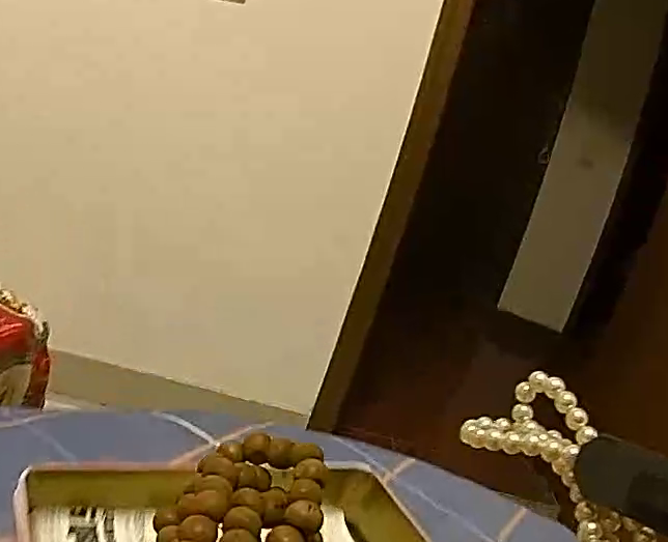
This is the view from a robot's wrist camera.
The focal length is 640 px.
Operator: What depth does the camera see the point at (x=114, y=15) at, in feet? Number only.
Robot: 4.1
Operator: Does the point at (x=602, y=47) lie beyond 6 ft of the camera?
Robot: yes
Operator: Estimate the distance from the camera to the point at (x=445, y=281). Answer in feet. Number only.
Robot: 10.4
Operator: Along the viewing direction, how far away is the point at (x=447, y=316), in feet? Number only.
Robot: 10.6
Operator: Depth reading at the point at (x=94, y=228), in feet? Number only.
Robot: 4.5
